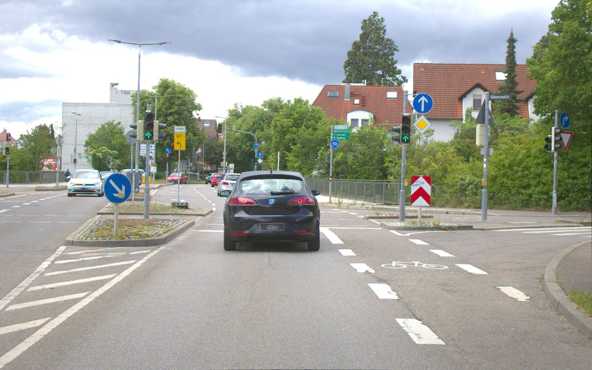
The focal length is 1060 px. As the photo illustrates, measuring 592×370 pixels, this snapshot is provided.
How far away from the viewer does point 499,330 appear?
982 centimetres

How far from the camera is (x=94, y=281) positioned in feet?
45.5

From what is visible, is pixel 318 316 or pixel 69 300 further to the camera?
pixel 69 300

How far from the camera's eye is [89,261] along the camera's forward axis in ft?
55.2

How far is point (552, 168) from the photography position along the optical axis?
40.0 meters

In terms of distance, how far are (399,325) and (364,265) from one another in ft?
20.1

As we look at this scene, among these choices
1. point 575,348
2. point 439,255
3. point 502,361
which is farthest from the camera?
point 439,255

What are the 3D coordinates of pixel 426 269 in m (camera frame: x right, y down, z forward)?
(1.96, 1.30, 15.66)

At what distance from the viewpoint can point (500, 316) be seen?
1080cm

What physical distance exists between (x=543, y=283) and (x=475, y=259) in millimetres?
3477

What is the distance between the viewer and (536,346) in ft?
29.6

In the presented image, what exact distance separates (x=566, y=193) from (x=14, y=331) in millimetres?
31561

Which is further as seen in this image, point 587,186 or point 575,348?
point 587,186

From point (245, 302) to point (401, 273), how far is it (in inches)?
159

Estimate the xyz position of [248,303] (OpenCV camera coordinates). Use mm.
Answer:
(-501, 1325, 11487)

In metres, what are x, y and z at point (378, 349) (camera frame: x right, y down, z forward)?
(0.70, 1.39, 8.77)

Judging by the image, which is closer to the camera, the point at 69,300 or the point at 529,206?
the point at 69,300

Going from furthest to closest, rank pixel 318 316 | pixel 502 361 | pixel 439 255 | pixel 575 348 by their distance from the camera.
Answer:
pixel 439 255, pixel 318 316, pixel 575 348, pixel 502 361

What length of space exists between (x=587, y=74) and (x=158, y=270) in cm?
2580

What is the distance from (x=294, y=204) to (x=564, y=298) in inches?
273

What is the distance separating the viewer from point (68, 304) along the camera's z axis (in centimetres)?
1151

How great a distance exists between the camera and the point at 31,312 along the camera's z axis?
10789 millimetres

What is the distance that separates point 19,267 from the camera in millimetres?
15619
